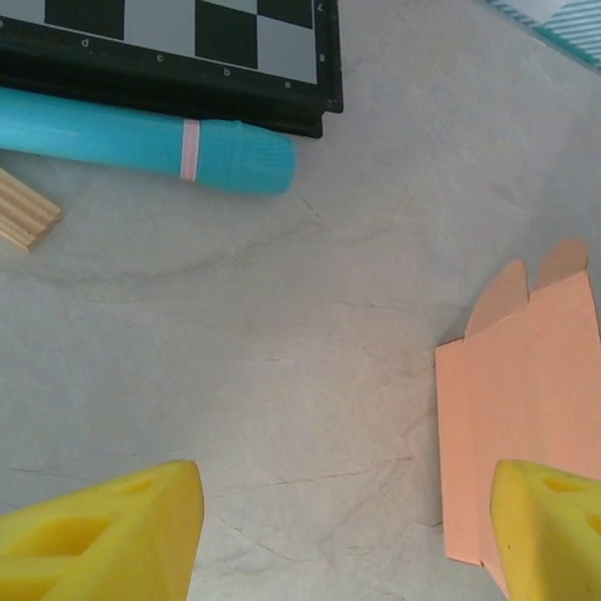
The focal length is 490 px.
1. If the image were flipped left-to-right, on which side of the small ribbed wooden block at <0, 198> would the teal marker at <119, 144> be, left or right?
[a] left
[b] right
a
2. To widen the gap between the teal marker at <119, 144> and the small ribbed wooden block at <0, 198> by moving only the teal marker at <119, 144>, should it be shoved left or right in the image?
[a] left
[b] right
b
